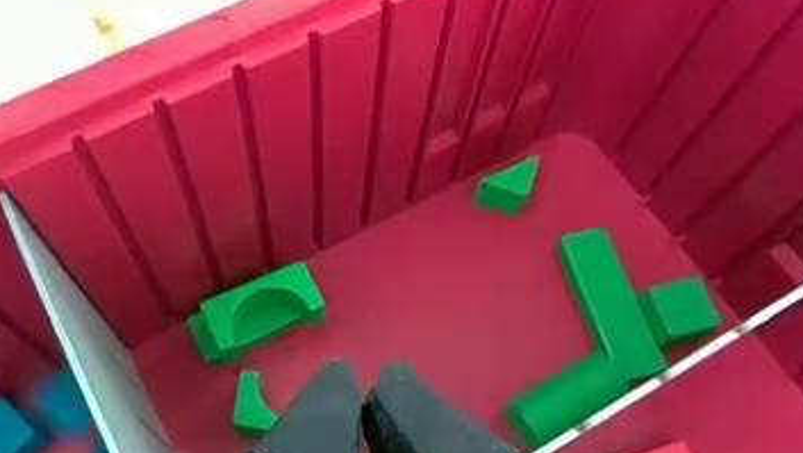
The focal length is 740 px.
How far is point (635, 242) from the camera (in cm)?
45.3
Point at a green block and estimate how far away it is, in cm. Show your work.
Pixel: (617, 322)
Edge pixels: (577, 233), (643, 378)
Apparent span = √((643 - 577)² + (378 - 233)²) = 159 px
Real span ≈ 9.1 cm
Distance = focal length · real span / apparent span = 740 · 9.1 / 159 = 42.4 cm
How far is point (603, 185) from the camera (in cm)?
47.0
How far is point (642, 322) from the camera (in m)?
0.42
